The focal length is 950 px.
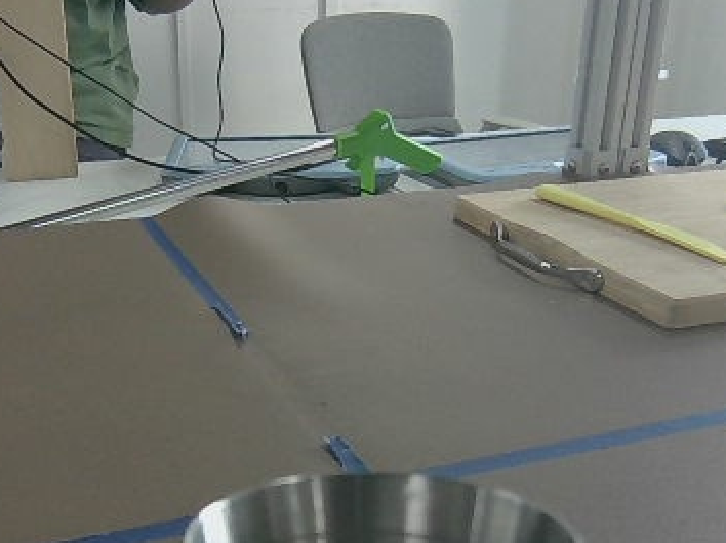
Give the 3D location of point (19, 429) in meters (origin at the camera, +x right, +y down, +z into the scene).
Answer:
(-0.143, 0.066, 0.386)

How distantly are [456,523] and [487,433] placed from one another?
0.662 ft

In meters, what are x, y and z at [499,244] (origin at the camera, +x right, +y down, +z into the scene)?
(0.088, -0.017, 0.628)

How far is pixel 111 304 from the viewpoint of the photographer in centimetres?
52.6

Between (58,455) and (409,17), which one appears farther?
(409,17)

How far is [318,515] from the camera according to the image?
0.646ft

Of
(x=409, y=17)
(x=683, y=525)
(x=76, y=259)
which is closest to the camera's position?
(x=683, y=525)

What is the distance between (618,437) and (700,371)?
8.8cm

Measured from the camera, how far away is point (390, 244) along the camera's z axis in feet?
2.120

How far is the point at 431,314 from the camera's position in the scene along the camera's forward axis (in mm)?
525

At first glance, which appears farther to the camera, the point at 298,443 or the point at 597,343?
the point at 597,343

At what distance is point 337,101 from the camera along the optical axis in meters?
2.240

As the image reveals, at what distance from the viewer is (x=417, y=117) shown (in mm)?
2377

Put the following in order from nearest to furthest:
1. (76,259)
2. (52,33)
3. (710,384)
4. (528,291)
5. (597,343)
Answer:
(710,384), (597,343), (528,291), (76,259), (52,33)

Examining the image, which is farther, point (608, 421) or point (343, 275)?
point (343, 275)

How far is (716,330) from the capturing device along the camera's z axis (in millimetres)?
512

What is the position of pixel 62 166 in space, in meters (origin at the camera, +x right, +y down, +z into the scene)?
(-0.389, -0.136, 1.230)

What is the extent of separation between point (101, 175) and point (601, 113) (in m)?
0.702

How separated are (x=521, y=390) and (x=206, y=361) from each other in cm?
15.0

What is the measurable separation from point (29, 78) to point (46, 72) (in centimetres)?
2.2

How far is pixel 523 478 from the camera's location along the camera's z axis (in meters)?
0.362

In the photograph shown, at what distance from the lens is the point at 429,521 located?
19.8 cm

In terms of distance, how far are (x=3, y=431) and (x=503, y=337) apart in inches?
9.84
